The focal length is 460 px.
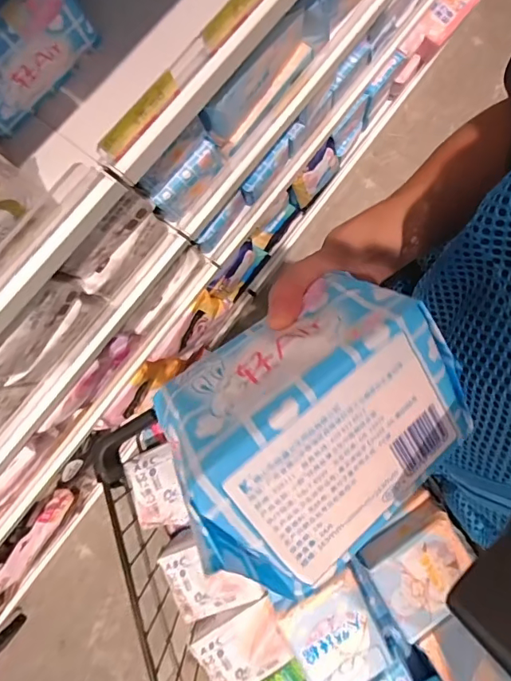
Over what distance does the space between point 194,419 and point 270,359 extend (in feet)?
0.15

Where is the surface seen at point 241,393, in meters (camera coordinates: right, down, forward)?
(-0.005, 0.022, 0.234)

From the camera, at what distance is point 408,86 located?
1123 mm

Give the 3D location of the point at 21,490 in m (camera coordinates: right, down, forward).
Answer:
(-0.383, 0.233, 0.920)

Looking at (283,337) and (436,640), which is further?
(436,640)

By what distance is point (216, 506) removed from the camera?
214 millimetres

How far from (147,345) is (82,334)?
278 millimetres

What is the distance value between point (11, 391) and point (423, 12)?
1.13m

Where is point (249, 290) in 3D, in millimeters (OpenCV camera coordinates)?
(-9, -139, 1218)

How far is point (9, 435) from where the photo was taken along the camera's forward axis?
718 mm

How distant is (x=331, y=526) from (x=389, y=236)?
0.646 ft

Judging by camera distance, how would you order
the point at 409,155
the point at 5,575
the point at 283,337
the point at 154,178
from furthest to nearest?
the point at 409,155
the point at 5,575
the point at 154,178
the point at 283,337

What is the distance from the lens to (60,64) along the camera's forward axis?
0.40 m

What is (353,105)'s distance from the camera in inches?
37.80

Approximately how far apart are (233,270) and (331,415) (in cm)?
82.1

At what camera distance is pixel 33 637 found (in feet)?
4.77

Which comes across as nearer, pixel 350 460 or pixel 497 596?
pixel 497 596

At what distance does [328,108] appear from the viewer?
0.87 metres

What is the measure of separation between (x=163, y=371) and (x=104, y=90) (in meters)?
0.77

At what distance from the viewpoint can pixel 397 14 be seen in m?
0.84

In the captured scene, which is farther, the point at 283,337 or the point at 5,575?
the point at 5,575

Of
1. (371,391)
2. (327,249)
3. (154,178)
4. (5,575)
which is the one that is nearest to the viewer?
(371,391)

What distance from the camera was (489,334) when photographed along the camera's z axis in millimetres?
276
